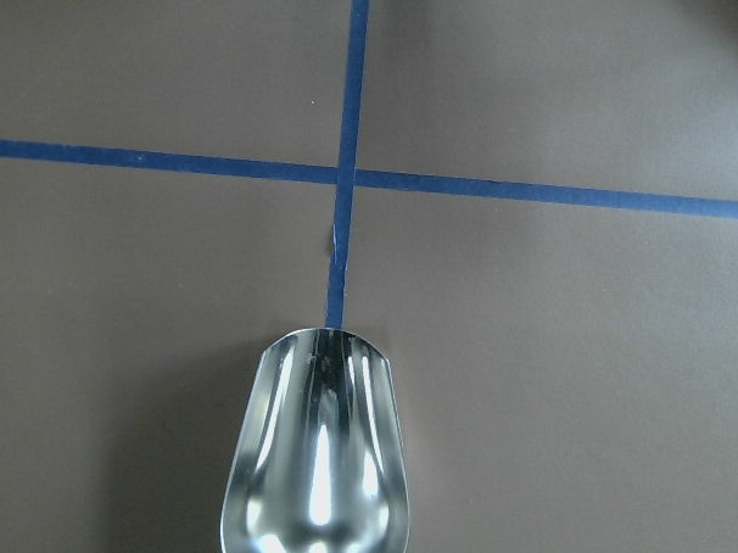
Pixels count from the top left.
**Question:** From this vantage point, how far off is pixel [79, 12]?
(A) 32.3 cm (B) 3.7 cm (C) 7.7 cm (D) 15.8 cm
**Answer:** (A) 32.3 cm

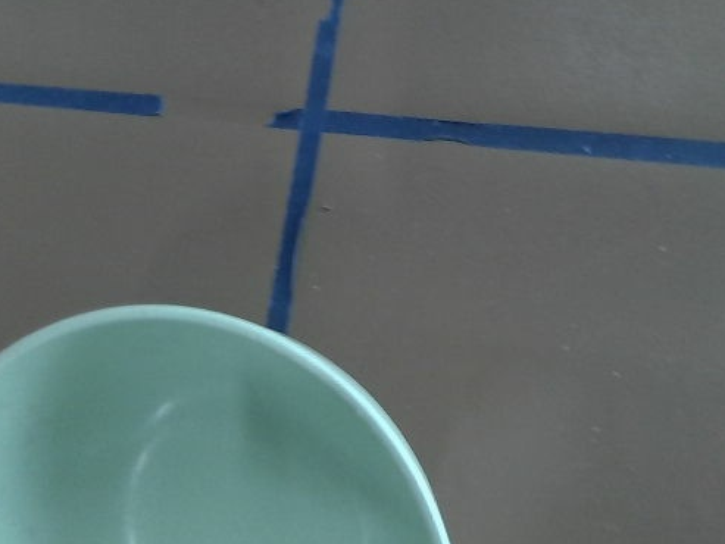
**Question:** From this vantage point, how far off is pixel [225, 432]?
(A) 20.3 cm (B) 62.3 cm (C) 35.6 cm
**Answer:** (A) 20.3 cm

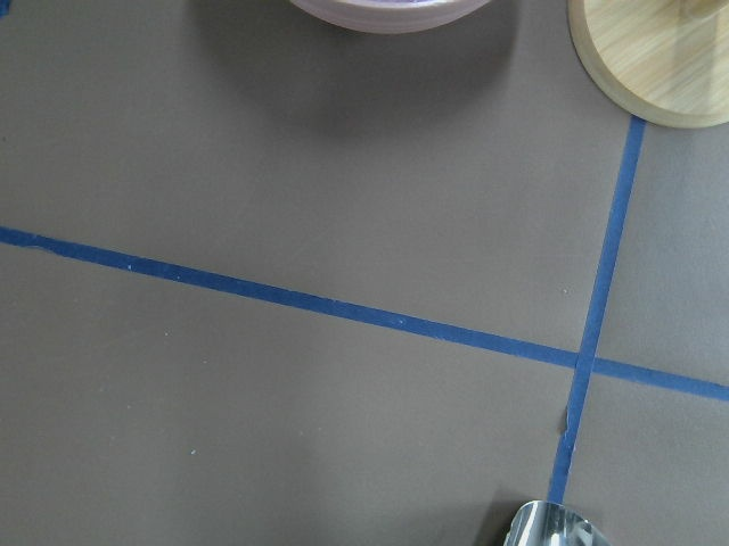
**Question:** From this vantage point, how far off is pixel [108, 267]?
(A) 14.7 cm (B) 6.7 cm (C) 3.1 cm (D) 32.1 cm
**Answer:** (D) 32.1 cm

